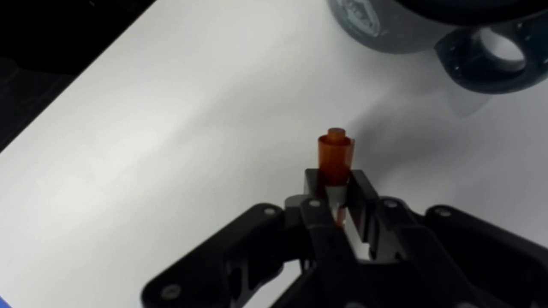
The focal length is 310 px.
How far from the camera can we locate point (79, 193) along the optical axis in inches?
8.83

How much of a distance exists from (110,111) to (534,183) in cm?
28.9

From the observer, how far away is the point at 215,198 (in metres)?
0.221

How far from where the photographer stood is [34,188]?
225 millimetres

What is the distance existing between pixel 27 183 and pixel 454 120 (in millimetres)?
298

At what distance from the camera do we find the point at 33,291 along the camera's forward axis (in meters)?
0.238

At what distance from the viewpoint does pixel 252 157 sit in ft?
0.705

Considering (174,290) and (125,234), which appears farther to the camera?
(125,234)

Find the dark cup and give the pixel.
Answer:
(398, 32)

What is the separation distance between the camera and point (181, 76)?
20.8cm

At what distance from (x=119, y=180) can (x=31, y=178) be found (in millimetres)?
64

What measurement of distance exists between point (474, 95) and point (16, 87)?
150.9cm

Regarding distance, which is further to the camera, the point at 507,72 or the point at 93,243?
the point at 93,243

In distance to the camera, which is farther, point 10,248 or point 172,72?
point 10,248

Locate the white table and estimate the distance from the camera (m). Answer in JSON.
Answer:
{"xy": [128, 140], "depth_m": 0.217}

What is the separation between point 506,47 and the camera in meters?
0.197

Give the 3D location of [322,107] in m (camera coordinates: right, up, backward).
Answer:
(0.031, 0.032, -0.207)

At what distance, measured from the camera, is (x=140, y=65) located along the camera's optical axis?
0.208m

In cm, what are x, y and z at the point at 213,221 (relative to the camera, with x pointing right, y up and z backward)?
(-4.5, -4.7, -22.4)
